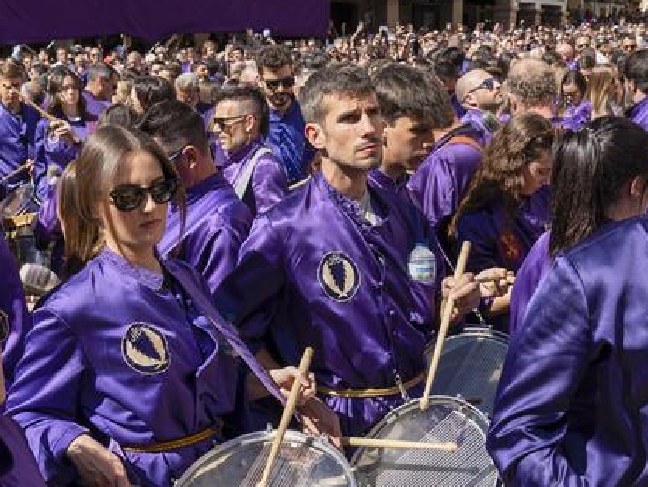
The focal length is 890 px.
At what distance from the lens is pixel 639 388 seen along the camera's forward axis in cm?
226

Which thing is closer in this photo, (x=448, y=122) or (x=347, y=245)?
(x=347, y=245)

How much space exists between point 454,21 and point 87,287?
3929cm

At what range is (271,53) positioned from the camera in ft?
25.5

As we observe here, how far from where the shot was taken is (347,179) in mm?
3765

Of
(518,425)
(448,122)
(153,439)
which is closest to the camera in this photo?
(518,425)

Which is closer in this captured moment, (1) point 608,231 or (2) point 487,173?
(1) point 608,231

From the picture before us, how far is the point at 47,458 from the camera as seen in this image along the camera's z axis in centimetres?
262

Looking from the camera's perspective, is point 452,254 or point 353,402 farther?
point 452,254

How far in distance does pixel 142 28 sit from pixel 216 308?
1828 cm

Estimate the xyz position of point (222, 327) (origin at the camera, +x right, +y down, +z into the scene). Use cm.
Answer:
(-35, 29, 307)

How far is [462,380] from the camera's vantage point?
3.69m

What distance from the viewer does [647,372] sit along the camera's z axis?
7.37 feet

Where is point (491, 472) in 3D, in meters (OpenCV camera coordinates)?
(0.56, 0.76, 2.94)

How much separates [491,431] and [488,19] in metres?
43.6

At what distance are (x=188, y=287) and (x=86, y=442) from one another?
0.71 metres

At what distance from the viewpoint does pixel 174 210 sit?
434 centimetres

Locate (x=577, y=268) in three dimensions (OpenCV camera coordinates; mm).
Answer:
(654, 65, 2304)

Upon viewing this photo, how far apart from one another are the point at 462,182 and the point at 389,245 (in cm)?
146

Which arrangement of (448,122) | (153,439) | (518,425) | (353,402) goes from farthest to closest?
1. (448,122)
2. (353,402)
3. (153,439)
4. (518,425)

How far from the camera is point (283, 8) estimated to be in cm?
2433

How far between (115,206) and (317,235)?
918mm

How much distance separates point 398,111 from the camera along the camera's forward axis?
4.76 meters
